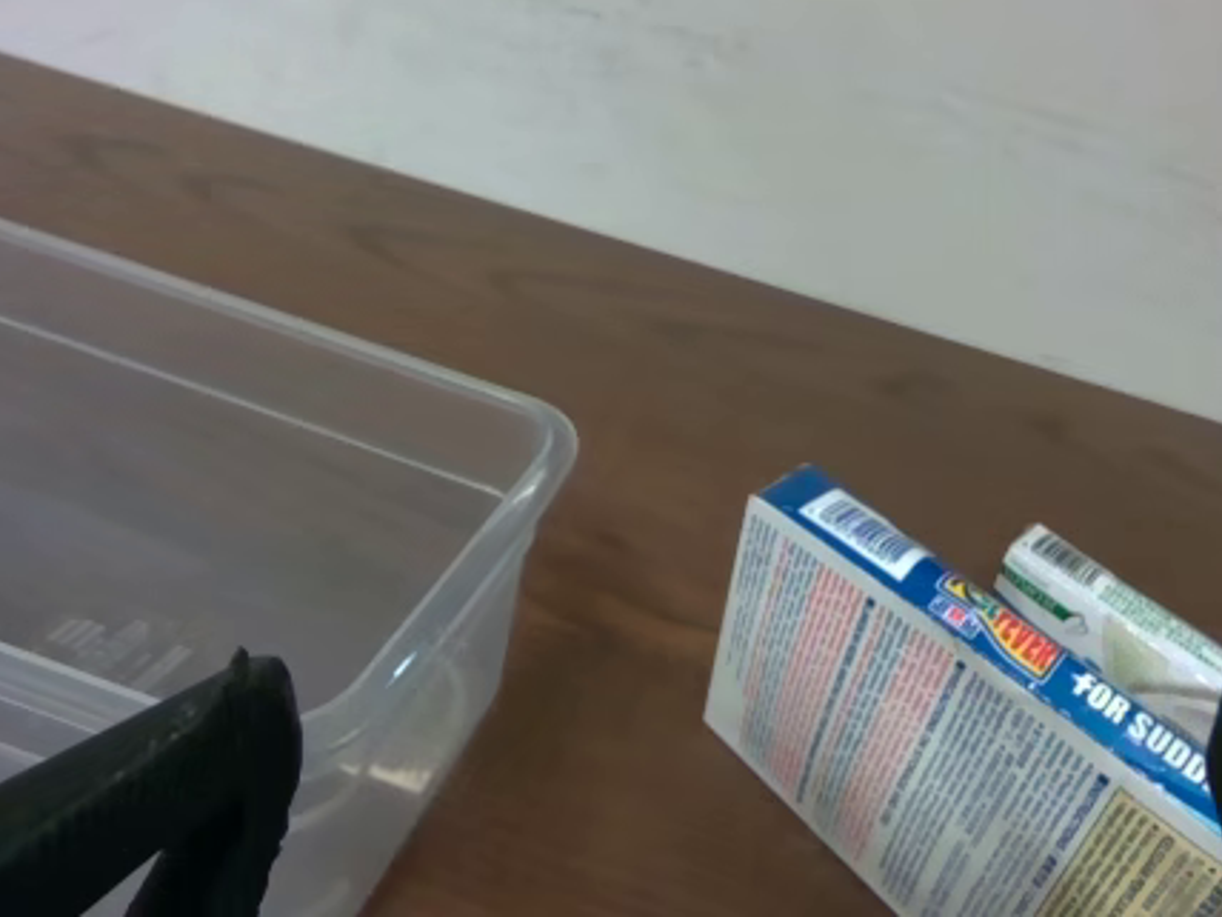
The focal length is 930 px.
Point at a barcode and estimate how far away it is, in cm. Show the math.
Position in the image: (846, 518)
Endpoints: (818, 500), (915, 565)
Size in pixels = √((915 − 818)² + (565 − 500)²) = 117 px
Physical size ≈ 3.2 cm
Distance = focal length × physical size ÷ size in pixels = 930 × 3.2 ÷ 117 = 25.4 cm
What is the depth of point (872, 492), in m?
0.440
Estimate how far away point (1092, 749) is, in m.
0.200
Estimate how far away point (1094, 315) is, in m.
0.581
